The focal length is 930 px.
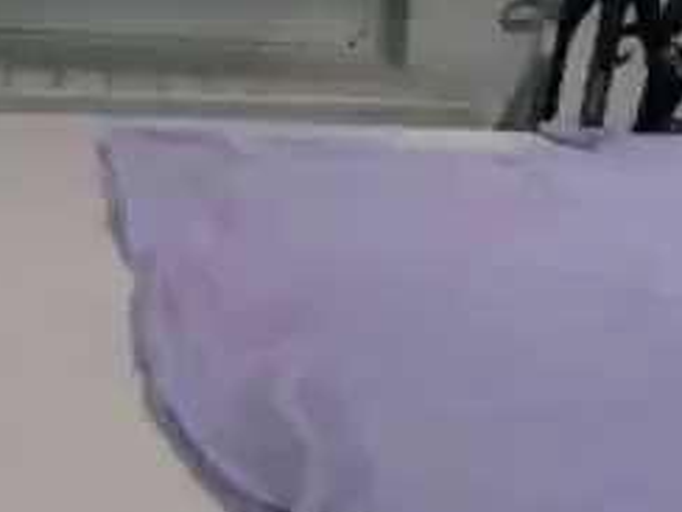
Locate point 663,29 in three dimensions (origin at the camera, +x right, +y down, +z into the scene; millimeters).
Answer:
(388, -272, 1186)

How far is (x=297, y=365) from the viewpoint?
1.032ft

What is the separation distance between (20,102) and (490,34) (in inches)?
30.21

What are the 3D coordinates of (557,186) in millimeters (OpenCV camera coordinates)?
(127, -40, 569)

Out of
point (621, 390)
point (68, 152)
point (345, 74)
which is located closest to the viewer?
point (621, 390)

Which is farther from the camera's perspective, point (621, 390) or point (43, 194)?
point (43, 194)

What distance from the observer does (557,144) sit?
681 mm

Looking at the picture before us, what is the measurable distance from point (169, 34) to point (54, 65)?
0.839 ft

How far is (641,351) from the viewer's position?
36.3 cm

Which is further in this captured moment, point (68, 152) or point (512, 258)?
point (68, 152)

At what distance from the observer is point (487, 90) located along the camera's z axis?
1491mm

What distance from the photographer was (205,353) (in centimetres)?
31.4

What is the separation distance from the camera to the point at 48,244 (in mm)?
398

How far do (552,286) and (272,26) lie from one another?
1037 mm

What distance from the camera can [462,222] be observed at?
1.586 ft

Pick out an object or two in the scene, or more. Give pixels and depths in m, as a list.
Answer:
- shirt [635, 359]: 0.354 m

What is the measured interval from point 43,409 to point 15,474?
34 millimetres

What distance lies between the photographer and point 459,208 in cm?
50.3
